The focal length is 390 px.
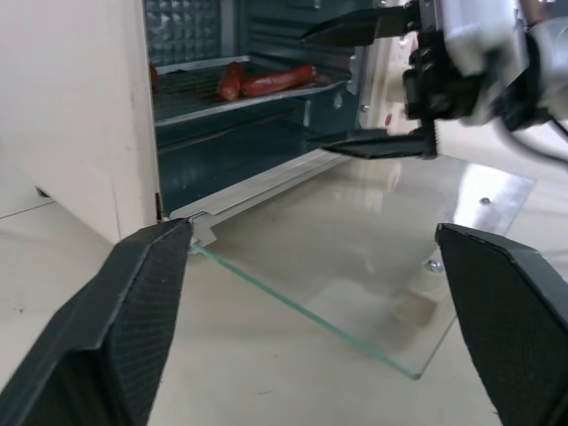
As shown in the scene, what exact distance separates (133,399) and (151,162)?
17.3cm

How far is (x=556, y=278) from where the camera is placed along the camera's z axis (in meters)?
0.068

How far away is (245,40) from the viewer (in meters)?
0.486

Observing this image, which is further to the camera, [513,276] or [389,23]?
[389,23]

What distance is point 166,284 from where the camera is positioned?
80 mm

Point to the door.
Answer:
(368, 269)

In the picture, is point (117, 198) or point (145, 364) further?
point (117, 198)

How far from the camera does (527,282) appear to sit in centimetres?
6.8

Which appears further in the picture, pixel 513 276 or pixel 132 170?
pixel 132 170

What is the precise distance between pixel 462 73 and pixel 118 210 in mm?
222

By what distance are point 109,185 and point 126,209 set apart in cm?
1.9

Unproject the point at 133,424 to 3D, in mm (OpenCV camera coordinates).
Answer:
(-25, 36, 66)

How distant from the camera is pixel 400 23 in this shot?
265 millimetres

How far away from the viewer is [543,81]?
0.217 m

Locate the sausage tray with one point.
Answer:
(190, 90)

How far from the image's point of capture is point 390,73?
1.242 ft

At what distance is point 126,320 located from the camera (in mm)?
63

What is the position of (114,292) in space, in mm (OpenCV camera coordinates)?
(-28, 13, 64)

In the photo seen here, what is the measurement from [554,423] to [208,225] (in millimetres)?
214
